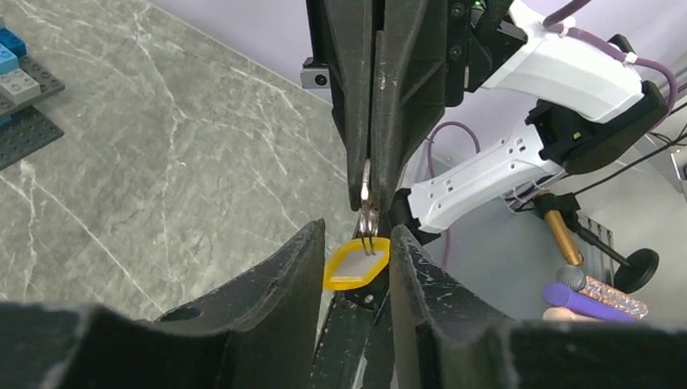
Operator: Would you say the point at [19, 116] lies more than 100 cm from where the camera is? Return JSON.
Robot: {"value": false}
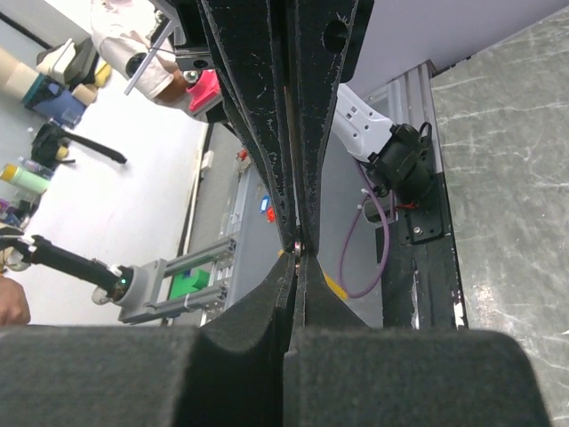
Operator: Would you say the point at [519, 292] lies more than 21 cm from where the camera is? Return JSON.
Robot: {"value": true}
